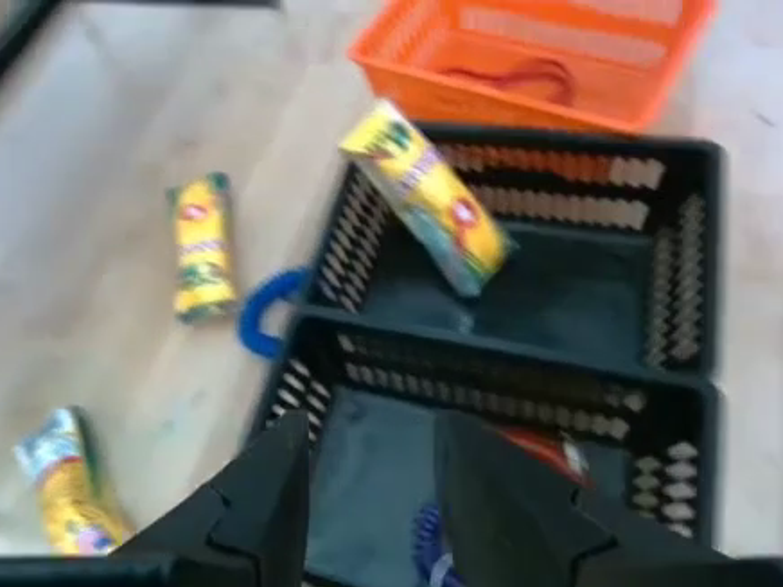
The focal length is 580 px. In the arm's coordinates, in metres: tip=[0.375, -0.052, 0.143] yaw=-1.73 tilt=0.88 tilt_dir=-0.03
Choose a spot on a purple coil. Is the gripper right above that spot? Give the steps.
Purple coil: pixel (430, 548)
Where the gripper would land: (396, 556)
Error right in the image: about 0.014 m
Error up in the image: about 0.001 m
Image right, in the arm's axes = (cos(yaw), sin(yaw)) = (cos(-1.73), sin(-1.73)) = (-0.159, -0.987)
Image up, in the arm's axes = (-sin(yaw), cos(yaw)) = (0.987, -0.159)
Move = error right * image right + error up * image up = 0.014 * (-0.159, -0.987) + 0.001 * (0.987, -0.159) = (-0.001, -0.014) m
Goal = tip + move = (0.375, -0.052) + (-0.001, -0.014) = (0.374, -0.066) m
Length of the move = sqrt((-0.001)^2 + (-0.014)^2) = 0.014 m
Lined up (within 0.02 m)? 0.014 < 0.02, so yes
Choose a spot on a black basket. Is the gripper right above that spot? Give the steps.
Black basket: pixel (602, 295)
Where the gripper would land: (396, 556)
Error right in the image: about 0.105 m
Error up in the image: about 0.111 m
Image right, in the arm's axes = (cos(yaw), sin(yaw)) = (cos(-1.73), sin(-1.73)) = (-0.159, -0.987)
Image up, in the arm's axes = (-sin(yaw), cos(yaw)) = (0.987, -0.159)
Move = error right * image right + error up * image up = 0.105 * (-0.159, -0.987) + 0.111 * (0.987, -0.159) = (0.093, -0.121) m
Goal = tip + move = (0.375, -0.052) + (0.093, -0.121) = (0.468, -0.173) m
Length of the move = sqrt(0.093^2 + (-0.121)^2) = 0.153 m
Lined up (within 0.02 m)? 0.153 >= 0.02, so no
